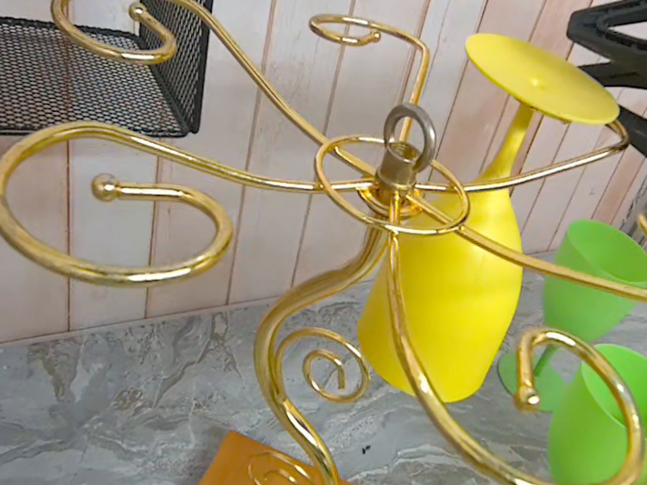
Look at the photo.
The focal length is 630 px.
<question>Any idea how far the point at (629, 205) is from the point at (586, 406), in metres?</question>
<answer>0.568 m.</answer>
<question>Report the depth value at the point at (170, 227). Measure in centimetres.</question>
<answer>55.2 cm.</answer>
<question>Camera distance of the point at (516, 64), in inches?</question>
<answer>10.8 in.</answer>
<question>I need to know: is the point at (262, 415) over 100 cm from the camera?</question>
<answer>No.</answer>
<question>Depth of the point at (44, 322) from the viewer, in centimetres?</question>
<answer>55.4 cm.</answer>
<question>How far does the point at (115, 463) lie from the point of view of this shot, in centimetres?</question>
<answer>46.8 cm.</answer>
